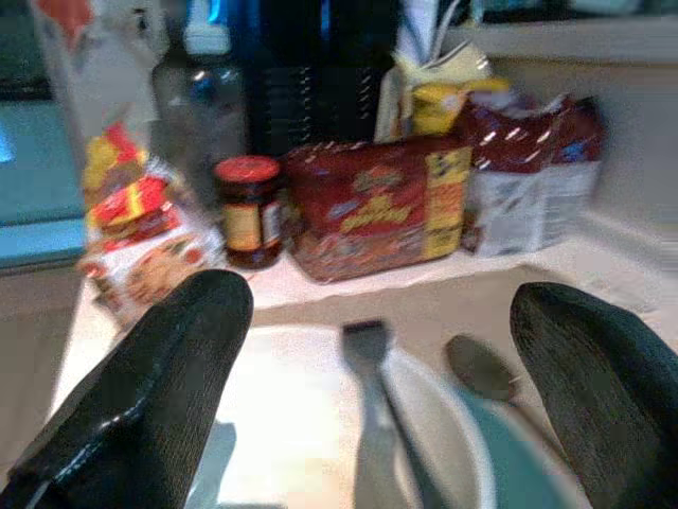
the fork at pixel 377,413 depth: 0.221 m
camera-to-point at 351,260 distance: 0.439 m
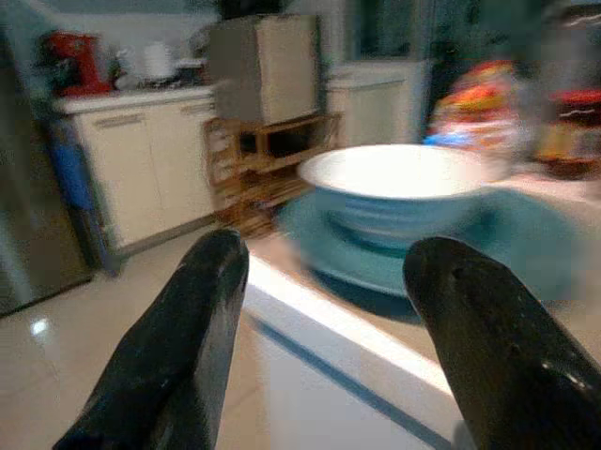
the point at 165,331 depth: 0.062 m
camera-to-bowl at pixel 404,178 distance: 0.361 m
